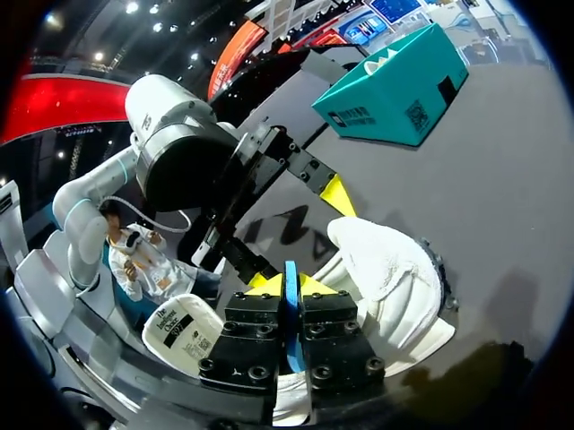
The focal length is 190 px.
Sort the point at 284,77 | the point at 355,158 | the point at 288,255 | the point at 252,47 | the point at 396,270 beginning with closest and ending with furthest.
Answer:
the point at 396,270 < the point at 288,255 < the point at 355,158 < the point at 284,77 < the point at 252,47

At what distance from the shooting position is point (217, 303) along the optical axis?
47.8cm

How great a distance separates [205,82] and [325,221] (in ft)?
14.546

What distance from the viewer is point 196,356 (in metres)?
0.105

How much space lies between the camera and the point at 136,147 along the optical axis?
187mm

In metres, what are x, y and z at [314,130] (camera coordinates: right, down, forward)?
(0.313, -1.027, 2.411)

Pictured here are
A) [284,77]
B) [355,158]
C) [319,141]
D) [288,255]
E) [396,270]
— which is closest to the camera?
[396,270]

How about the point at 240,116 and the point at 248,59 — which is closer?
the point at 240,116

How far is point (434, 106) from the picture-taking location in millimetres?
225

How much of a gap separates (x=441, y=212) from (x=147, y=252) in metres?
1.382

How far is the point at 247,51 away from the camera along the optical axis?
302.3 centimetres

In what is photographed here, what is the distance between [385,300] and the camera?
7.8cm

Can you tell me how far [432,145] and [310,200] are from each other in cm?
29.7

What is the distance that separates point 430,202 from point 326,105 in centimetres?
37.0

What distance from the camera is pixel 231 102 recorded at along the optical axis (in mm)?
2194

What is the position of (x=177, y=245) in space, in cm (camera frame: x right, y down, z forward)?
(-162.1, 54.9, 232.7)

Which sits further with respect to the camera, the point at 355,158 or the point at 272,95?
the point at 272,95

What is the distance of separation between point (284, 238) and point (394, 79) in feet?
1.244

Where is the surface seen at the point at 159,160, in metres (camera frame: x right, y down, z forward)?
(-0.084, -0.029, 0.098)

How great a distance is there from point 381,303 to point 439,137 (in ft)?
0.928

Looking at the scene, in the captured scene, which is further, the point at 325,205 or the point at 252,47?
the point at 252,47

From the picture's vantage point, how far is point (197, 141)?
116 mm

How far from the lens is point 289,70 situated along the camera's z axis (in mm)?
2065
